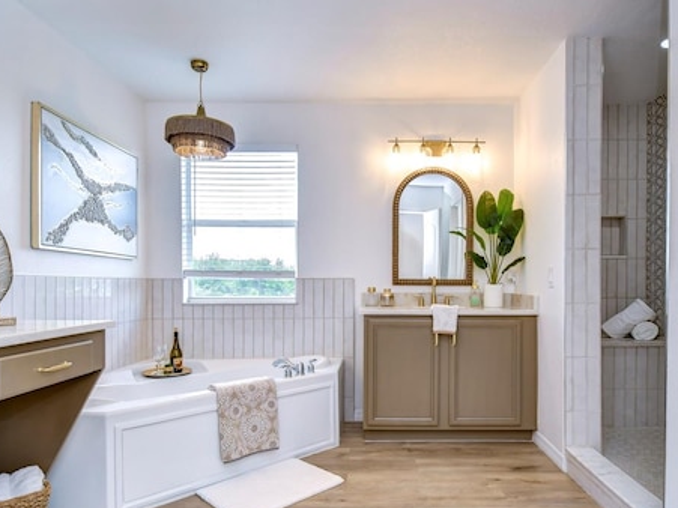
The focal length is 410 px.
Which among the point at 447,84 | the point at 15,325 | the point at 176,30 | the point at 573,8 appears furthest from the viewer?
the point at 447,84

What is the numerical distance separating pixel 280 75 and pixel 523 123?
1794 mm

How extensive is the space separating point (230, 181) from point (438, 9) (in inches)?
78.9

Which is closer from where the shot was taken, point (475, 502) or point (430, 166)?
point (475, 502)

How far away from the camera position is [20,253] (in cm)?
235

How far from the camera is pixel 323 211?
3359 mm

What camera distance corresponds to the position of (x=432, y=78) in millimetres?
2854

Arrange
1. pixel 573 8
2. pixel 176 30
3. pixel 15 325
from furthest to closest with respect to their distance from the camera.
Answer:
1. pixel 176 30
2. pixel 573 8
3. pixel 15 325

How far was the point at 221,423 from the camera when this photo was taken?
89.3 inches

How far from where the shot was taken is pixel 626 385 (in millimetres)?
2660

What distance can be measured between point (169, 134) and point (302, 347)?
5.77ft

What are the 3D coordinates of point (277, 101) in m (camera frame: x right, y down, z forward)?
(-0.46, -1.20, 3.41)

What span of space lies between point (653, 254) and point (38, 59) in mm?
4195

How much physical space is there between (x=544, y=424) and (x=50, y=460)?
2.64 metres

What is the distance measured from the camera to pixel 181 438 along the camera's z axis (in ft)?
7.06

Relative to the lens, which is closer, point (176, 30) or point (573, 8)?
point (573, 8)

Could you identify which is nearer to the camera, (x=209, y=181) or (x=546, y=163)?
(x=546, y=163)

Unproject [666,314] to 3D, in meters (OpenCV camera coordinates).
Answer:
(1.22, 0.22, 1.39)

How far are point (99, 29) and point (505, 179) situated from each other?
279 cm

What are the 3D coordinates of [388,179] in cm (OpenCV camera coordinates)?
(41, -59, 329)

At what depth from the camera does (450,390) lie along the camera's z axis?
266 cm

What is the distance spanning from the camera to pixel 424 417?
2677mm

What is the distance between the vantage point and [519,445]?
258 cm
